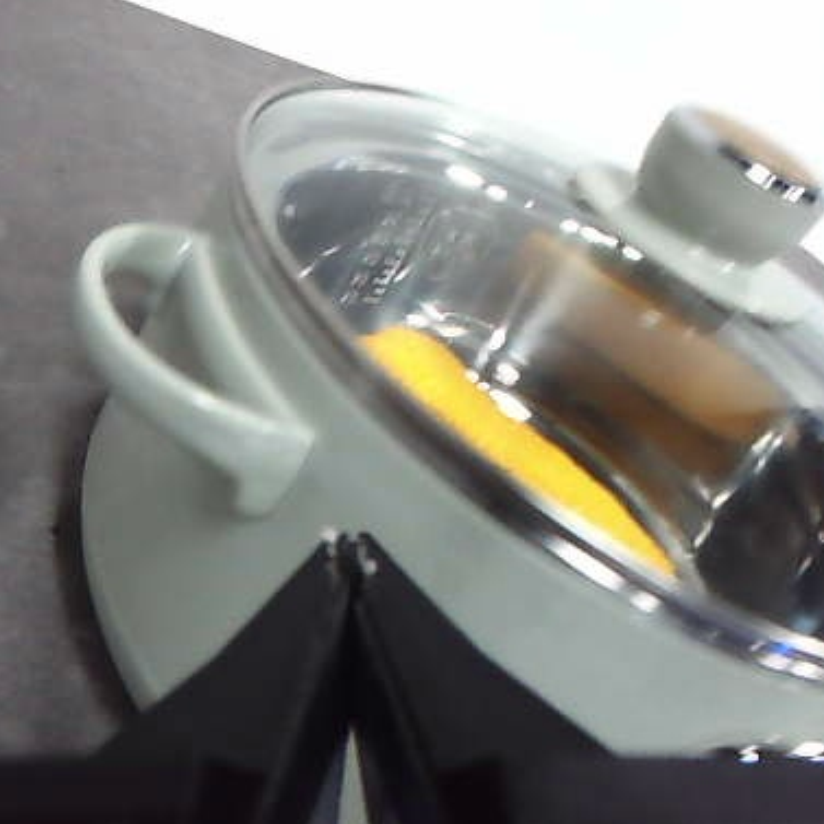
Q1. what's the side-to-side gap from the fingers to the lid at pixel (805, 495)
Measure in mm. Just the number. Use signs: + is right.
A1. +149

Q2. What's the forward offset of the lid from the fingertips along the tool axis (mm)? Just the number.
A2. 187

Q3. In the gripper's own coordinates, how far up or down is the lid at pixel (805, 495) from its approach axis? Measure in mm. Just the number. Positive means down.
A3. +83

